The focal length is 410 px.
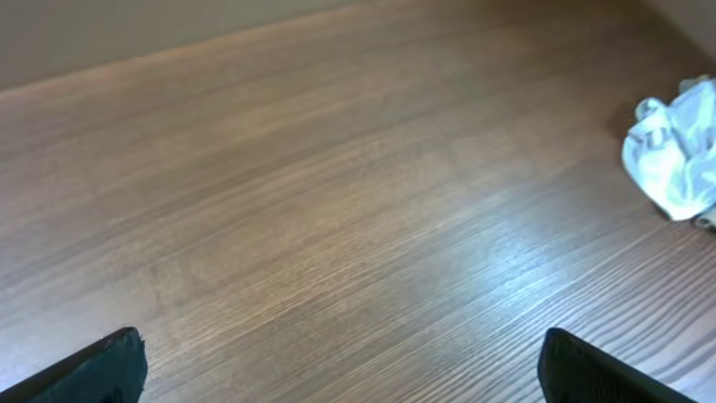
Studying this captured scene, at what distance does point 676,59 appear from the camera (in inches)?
28.28

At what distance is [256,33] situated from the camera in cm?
57.4

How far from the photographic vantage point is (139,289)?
1.274 feet

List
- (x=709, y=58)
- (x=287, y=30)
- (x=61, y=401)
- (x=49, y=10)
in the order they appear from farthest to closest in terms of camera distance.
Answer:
(x=709, y=58), (x=287, y=30), (x=49, y=10), (x=61, y=401)

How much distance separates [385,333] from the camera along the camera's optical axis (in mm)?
412

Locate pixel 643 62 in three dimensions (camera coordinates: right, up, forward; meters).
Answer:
(0.482, 0.235, 0.698)

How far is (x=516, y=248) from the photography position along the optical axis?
0.484 meters

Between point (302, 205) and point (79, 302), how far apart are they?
23.6 centimetres

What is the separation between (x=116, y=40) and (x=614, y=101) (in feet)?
2.331

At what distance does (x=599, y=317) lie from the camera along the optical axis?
1.514 feet

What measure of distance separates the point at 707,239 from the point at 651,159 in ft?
0.411

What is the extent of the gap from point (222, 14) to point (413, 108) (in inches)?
11.20

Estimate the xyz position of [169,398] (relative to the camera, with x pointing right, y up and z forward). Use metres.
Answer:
(-0.166, -0.174, 0.351)

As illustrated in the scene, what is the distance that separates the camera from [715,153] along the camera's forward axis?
55.0 cm

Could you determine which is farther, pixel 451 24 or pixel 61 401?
pixel 451 24

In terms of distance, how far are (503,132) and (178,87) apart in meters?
0.435

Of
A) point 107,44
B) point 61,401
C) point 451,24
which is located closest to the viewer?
point 61,401

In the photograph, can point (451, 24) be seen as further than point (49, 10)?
Yes

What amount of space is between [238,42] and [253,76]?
6.6 centimetres

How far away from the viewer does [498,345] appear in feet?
1.397

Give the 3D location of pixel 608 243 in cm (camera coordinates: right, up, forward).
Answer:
(31.0, -5.2, 51.1)

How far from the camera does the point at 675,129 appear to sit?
587mm

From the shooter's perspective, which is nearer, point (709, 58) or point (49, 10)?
point (49, 10)
